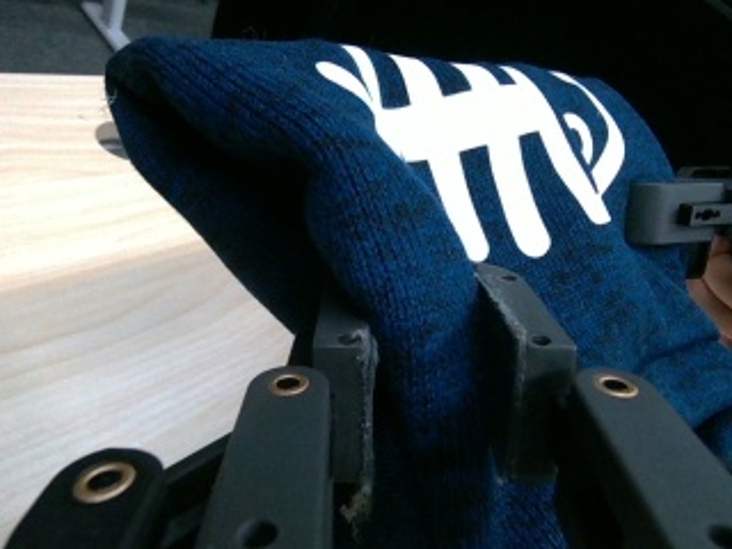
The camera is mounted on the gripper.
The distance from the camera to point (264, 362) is 13.0 inches.
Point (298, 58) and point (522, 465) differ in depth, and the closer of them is point (522, 465).
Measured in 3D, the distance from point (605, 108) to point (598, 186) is 1.6 inches.
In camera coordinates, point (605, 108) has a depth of 8.3 inches.
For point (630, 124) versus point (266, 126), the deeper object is point (630, 124).
